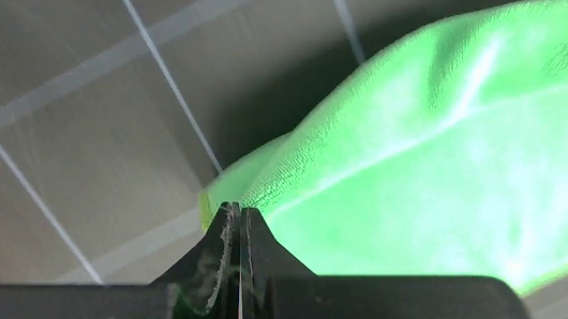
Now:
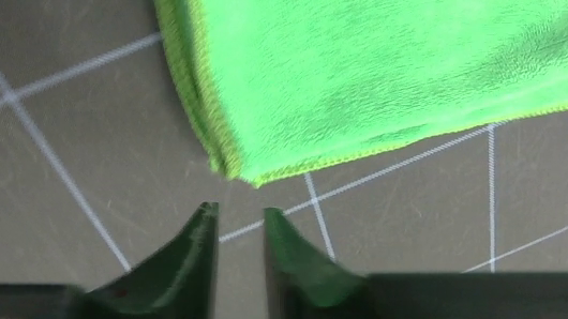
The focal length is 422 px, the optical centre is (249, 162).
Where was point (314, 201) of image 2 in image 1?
out of view
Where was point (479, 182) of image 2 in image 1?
hidden
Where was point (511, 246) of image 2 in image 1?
out of view
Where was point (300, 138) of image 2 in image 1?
hidden
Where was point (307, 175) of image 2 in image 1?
hidden
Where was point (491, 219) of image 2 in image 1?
out of view
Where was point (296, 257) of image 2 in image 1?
on the gripper
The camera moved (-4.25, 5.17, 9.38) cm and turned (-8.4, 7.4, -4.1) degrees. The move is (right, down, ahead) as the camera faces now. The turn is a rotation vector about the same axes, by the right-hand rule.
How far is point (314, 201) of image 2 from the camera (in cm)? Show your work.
In image 1: out of view, so can't triangulate
Depth ≈ 22.5 cm
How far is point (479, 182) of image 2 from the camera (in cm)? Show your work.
In image 1: hidden, so can't triangulate
Depth ≈ 24.5 cm
